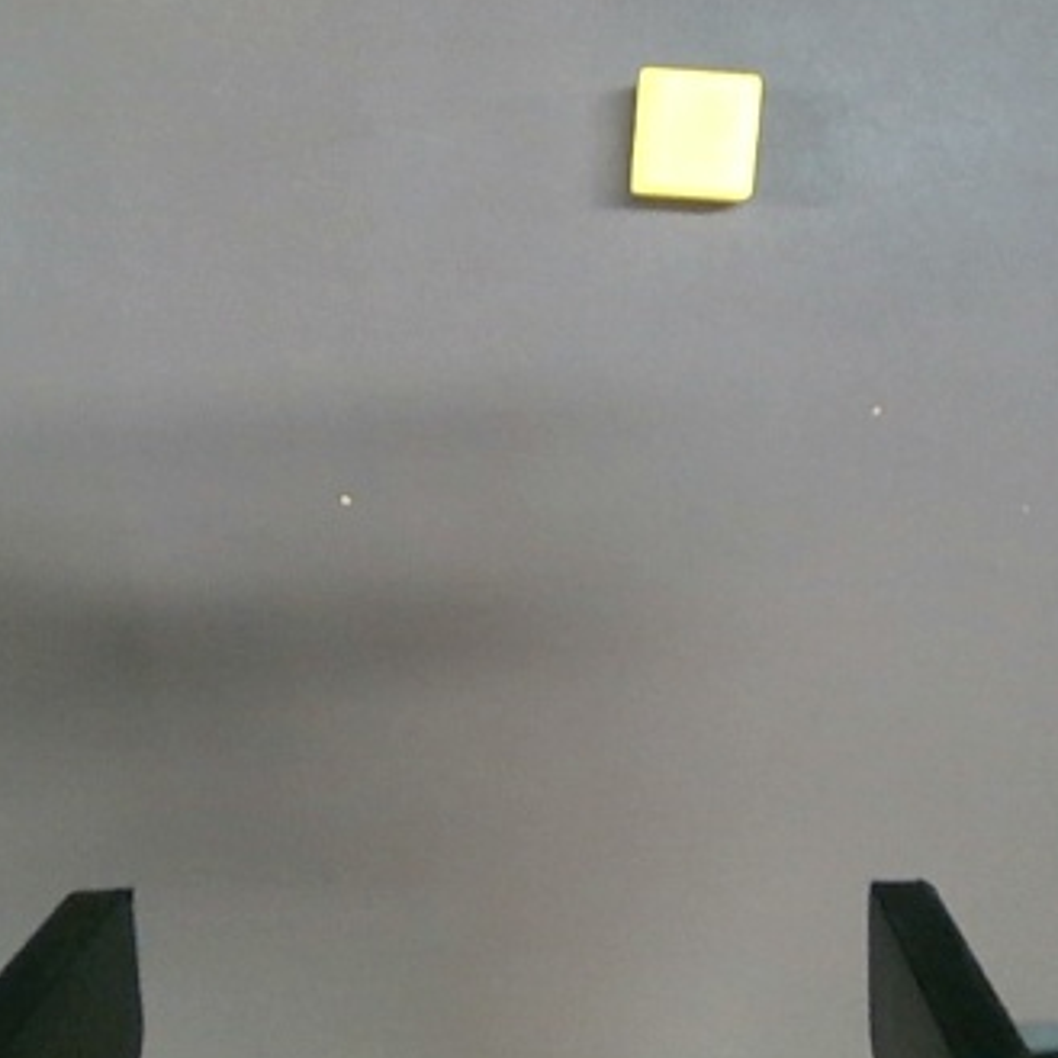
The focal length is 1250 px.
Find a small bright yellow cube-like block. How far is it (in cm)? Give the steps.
Location: (696, 114)
Edge pixels: (692, 200), (700, 72)
Apparent size = √((700 - 692)² + (200 - 72)²) = 128 px
True size ≈ 5.0 cm
Depth = focal length · true size / apparent size = 1250 · 5.0 / 128 = 48.8 cm
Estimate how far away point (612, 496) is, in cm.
57.0
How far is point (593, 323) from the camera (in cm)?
55.7
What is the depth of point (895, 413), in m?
0.557
